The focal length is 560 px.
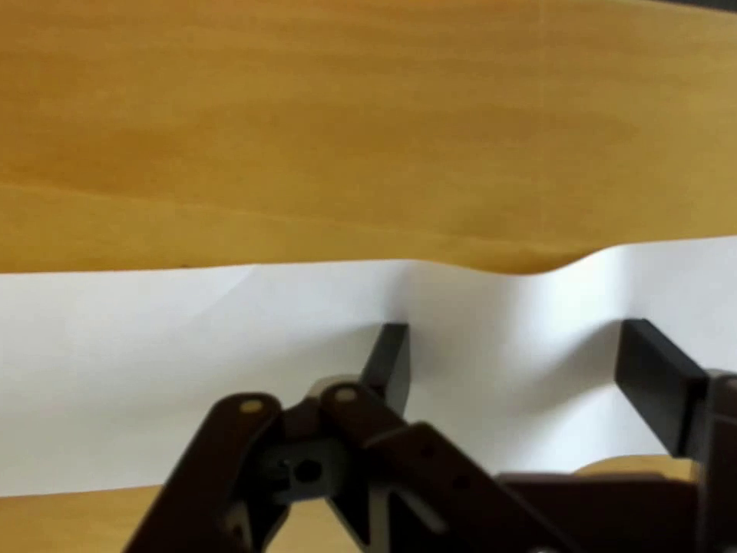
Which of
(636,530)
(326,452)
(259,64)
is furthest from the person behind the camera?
(259,64)

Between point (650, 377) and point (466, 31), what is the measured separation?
0.321 feet

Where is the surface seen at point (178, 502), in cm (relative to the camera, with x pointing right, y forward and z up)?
(-3.0, 9.1, -3.5)

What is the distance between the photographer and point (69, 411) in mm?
174

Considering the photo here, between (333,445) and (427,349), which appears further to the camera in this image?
(427,349)

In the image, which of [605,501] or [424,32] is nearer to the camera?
[605,501]

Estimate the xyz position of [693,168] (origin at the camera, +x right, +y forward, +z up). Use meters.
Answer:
(0.083, 0.138, 0.028)

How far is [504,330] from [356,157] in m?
0.062

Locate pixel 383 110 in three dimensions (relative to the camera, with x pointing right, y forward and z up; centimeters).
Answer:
(0.4, 13.8, 4.0)

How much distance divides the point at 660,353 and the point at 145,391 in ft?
0.469

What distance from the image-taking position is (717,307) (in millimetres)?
150

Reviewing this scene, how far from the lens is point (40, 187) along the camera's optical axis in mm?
151

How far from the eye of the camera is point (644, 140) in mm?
136

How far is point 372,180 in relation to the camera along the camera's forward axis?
14.4 centimetres

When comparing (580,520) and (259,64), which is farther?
(259,64)

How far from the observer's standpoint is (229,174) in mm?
146

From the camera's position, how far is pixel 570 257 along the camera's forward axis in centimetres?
14.9

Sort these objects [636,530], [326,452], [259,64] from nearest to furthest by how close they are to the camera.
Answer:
1. [636,530]
2. [326,452]
3. [259,64]

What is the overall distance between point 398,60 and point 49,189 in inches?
3.71

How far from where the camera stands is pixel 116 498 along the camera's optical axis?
186mm

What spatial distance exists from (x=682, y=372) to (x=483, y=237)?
58mm

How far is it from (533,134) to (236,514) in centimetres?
10.7

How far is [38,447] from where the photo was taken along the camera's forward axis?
0.180 metres
